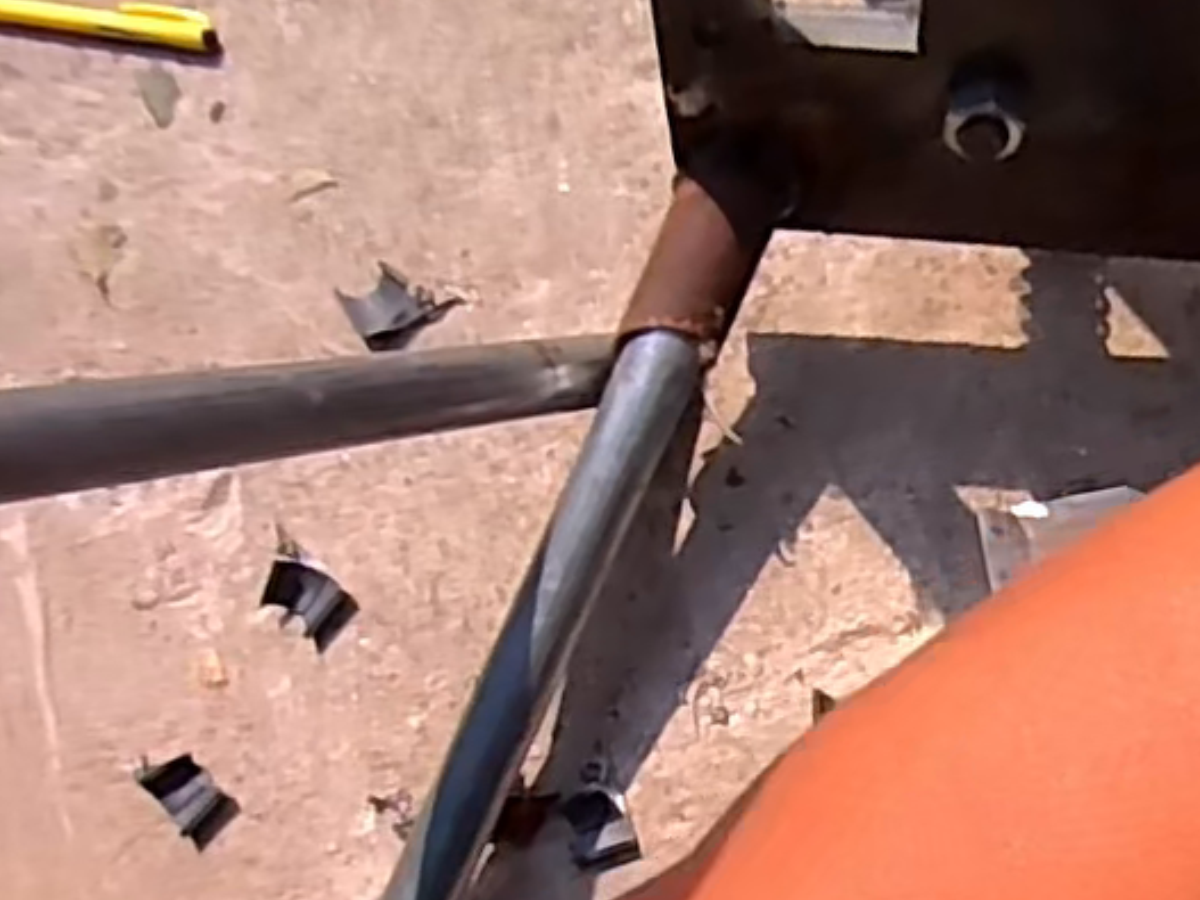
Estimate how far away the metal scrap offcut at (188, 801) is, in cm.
48.3
